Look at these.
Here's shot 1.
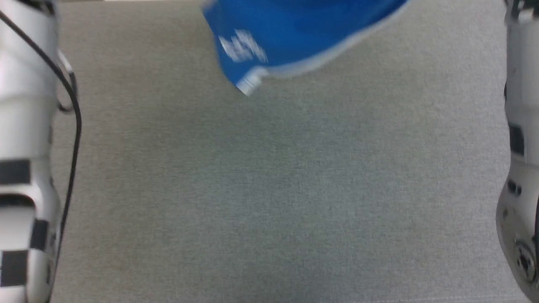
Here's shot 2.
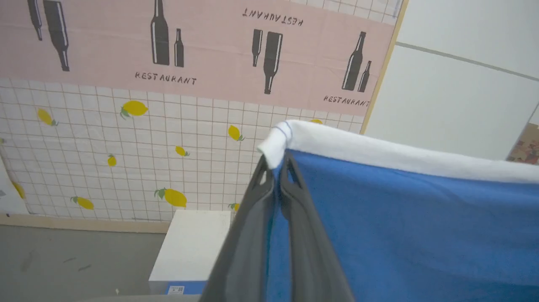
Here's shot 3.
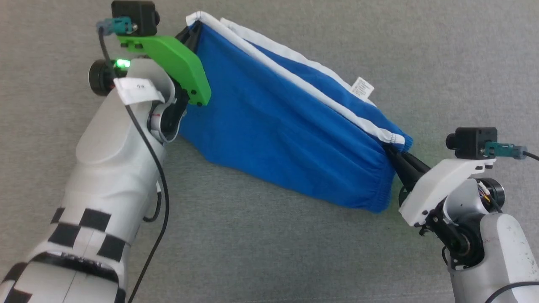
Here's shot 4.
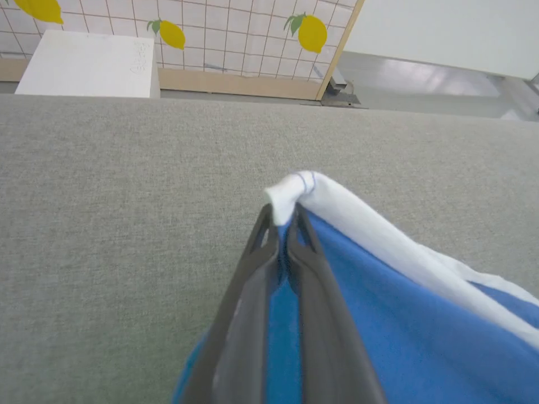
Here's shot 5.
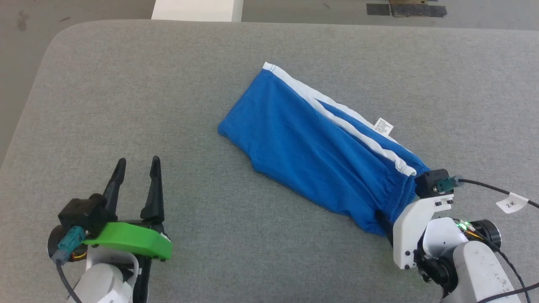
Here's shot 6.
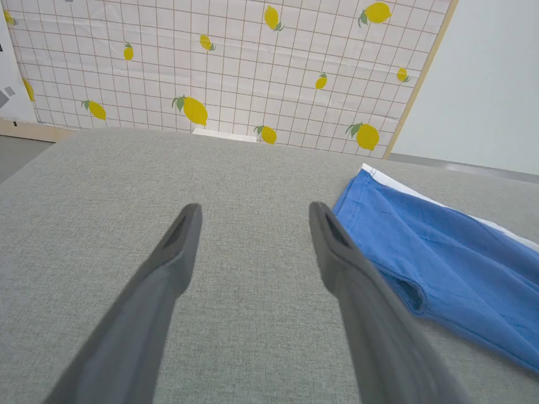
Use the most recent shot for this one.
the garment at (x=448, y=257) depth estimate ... 25.8 cm.
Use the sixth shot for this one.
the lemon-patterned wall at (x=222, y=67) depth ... 78.6 cm.
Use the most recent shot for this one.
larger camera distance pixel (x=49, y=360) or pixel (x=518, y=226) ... Pixel (x=518, y=226).
